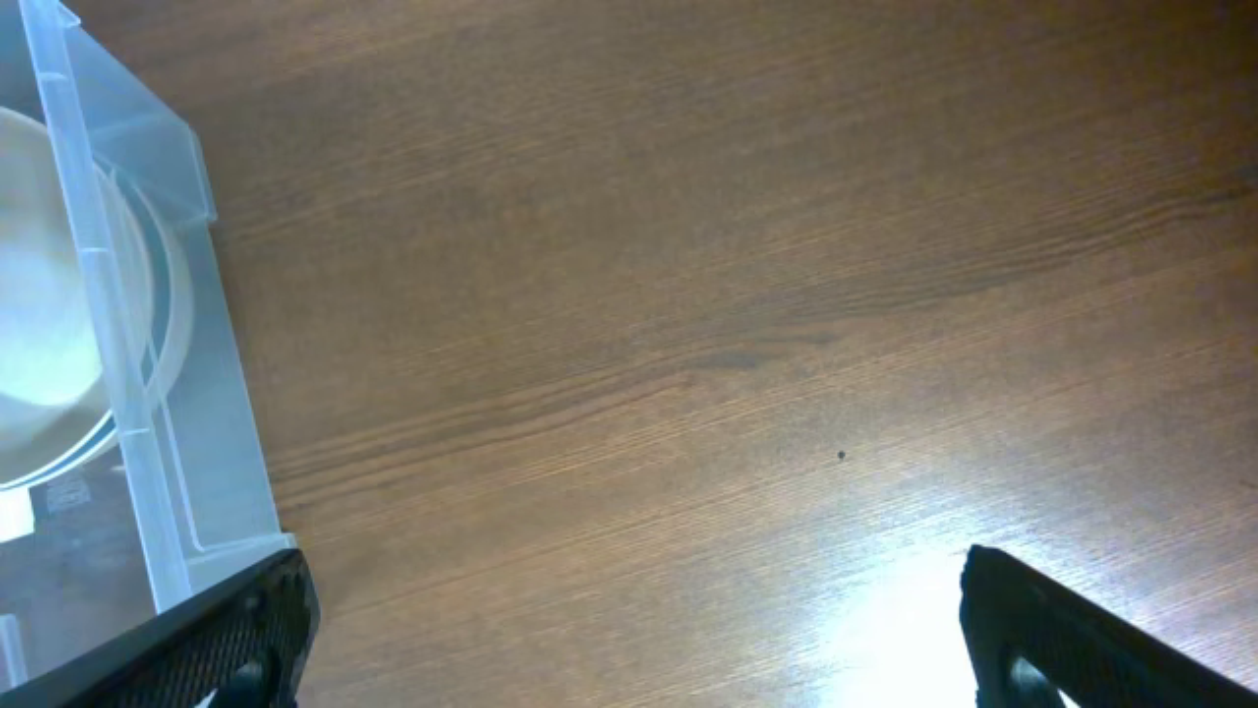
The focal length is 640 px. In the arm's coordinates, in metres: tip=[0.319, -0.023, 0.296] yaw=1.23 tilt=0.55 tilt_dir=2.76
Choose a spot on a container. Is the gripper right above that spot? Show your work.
Container: at (142, 520)
Spot straight below the gripper: (611, 467)
Offset right in the picture ~ -0.195 m
Offset up in the picture ~ -0.016 m
Picture right, in the arm's axes = (cos(yaw), sin(yaw)) = (cos(1.23), sin(1.23)) = (0.334, 0.942)
Picture up, in the arm's axes = (-sin(yaw), cos(yaw)) = (-0.942, 0.334)
Move = offset right * picture right + offset up * picture up = -0.195 * (0.334, 0.942) + (-0.016) * (-0.942, 0.334) = (-0.050, -0.189) m
Goal = tip + move = (0.319, -0.023) + (-0.050, -0.189) = (0.269, -0.212) m
Length of the move = sqrt((-0.050)**2 + (-0.189)**2) = 0.196 m
Lined up (within 0.02 m)? 0.196 >= 0.02, so no
